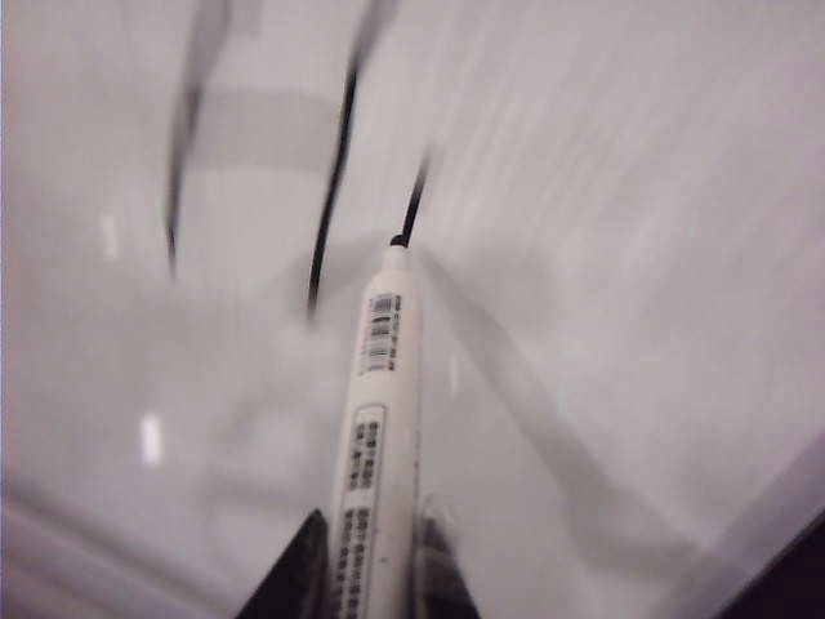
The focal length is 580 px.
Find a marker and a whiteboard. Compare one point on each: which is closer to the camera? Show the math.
Marker: pixel (378, 426), depth ≈ 10.7 cm
Whiteboard: pixel (646, 195), depth ≈ 15.2 cm
Compare the depths: 10.7 < 15.2
Closer: marker
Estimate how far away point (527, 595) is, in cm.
22.9
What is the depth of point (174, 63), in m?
0.168
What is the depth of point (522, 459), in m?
0.201
